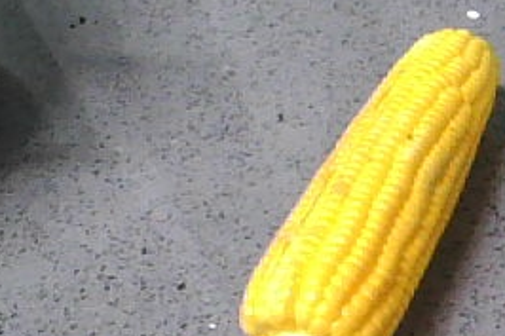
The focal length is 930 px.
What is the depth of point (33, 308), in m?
0.356
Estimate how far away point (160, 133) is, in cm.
41.8
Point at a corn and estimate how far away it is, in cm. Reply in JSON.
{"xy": [331, 287], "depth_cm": 28.6}
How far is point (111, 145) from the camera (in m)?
0.418
